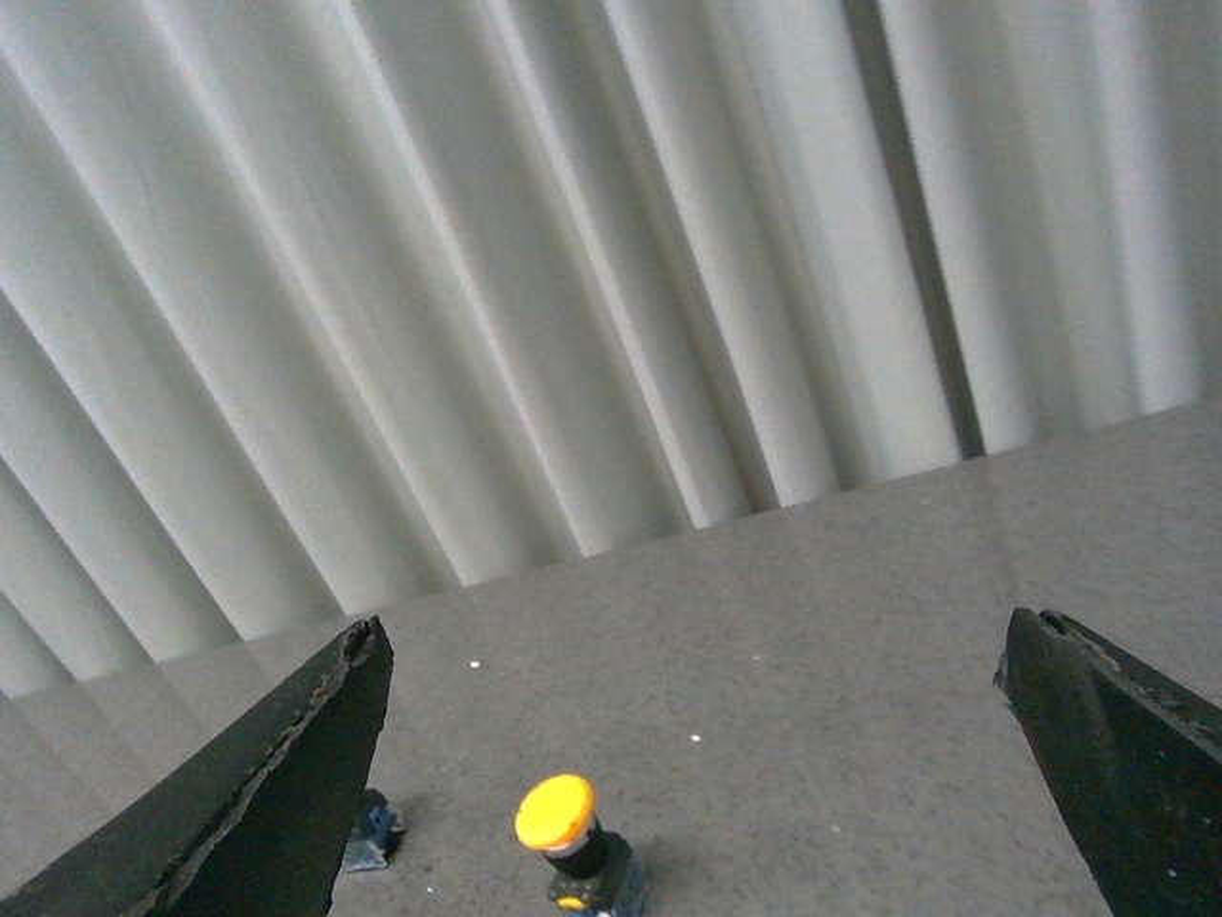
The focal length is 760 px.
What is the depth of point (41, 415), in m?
0.723
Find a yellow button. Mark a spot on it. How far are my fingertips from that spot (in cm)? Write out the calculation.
Where the fingertips would meet: at (671, 638), depth: about 10.0 cm
Yellow button: at (558, 810), depth: about 32.4 cm
Ahead = object depth - fingertip depth = 32.4 - 10.0 = 22.4 cm
Right of the fingertips: about -3.1 cm
Down from the fingertips: about 12.5 cm
Straight-line distance = sqrt(ahead^2 + right^2 + down^2) = sqrt(22.4^2 + (-3.1)^2 + 12.5^2) = 25.8 cm
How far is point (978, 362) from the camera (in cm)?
58.7
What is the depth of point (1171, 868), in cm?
7.4
